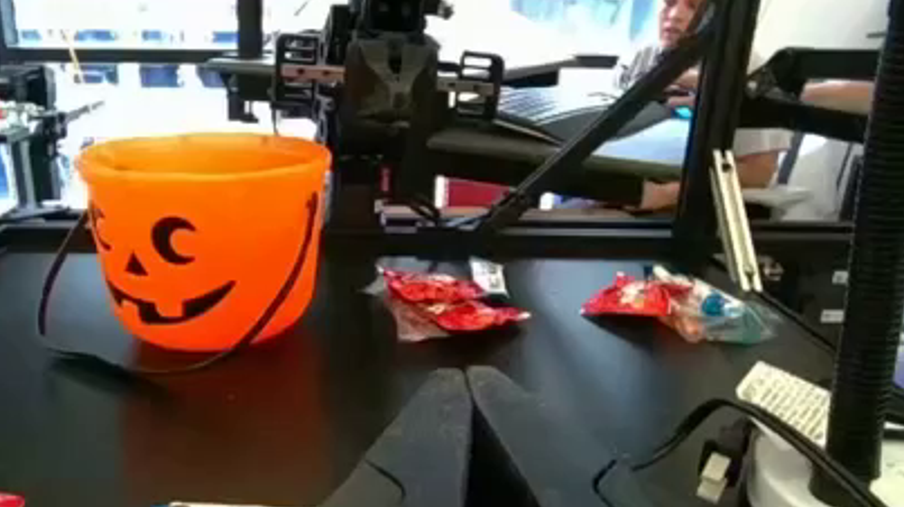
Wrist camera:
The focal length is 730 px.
**Does the round orange plastic cup surpass 300 millimetres in width? True or false?**
false

**What's the camera's distance to the round orange plastic cup? A rough figure will do. Don't use digits.**
four hundred forty-nine millimetres

